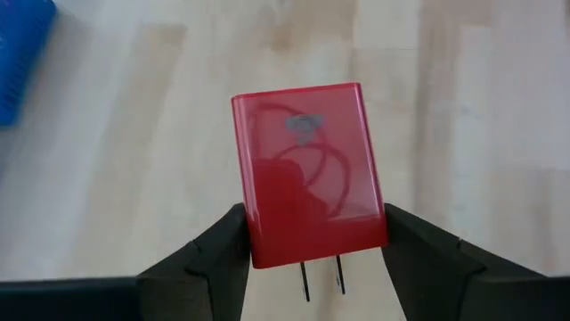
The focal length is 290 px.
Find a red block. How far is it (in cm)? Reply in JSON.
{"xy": [307, 174], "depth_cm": 9.6}
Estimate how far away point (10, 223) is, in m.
0.222
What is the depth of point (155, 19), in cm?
25.6
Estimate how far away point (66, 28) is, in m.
0.267
